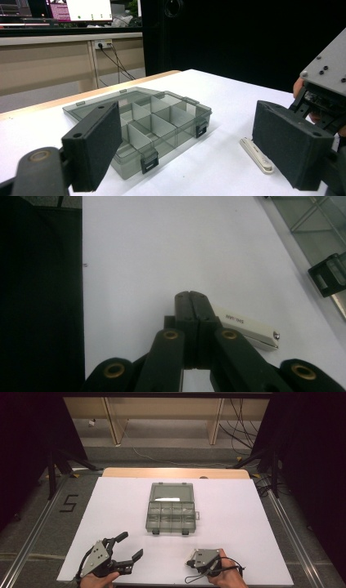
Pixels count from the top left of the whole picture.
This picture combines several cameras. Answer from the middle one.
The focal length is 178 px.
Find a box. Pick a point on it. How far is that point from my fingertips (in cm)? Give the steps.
Where the fingertips would meet: at (186, 304), depth ≈ 11.2 cm
Box: at (329, 273), depth ≈ 13.7 cm
Ahead = object depth − fingertip depth = 13.7 − 11.2 = 2.5 cm
Right of the fingertips ≈ 11.3 cm
Down from the fingertips ≈ -2.3 cm
Straight-line distance = √(ahead² + right² + down²) = √(2.5² + 11.3² + (-2.3)²) = 11.8 cm
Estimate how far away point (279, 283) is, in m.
0.148
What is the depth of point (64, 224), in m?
0.138
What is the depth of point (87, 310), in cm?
11.4
